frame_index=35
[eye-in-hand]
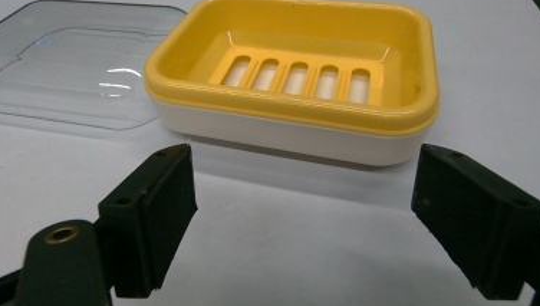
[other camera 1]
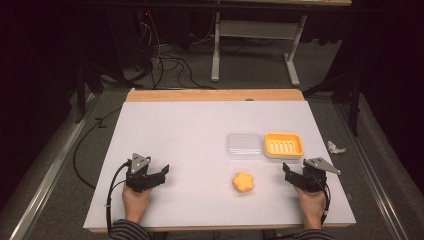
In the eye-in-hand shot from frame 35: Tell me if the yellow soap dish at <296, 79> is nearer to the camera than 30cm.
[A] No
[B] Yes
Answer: [B]
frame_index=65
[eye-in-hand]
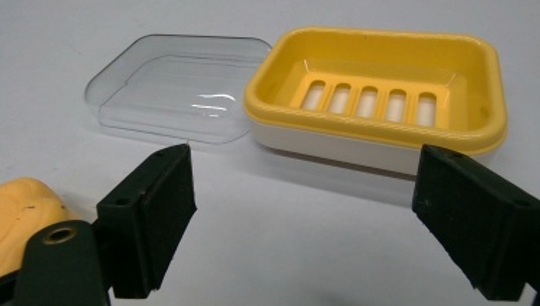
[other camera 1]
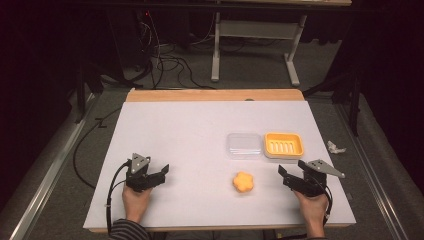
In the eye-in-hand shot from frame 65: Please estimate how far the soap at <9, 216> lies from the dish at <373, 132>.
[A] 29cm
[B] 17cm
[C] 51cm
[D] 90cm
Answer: [B]
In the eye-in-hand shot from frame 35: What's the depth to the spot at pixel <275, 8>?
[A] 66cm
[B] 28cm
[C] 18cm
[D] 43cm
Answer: [C]
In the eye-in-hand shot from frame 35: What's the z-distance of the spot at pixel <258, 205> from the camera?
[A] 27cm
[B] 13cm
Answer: [B]
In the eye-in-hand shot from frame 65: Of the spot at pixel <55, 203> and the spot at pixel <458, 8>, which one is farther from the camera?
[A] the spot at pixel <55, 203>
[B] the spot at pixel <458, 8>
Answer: [B]
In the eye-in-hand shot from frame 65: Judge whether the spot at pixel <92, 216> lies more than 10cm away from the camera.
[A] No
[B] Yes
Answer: [B]
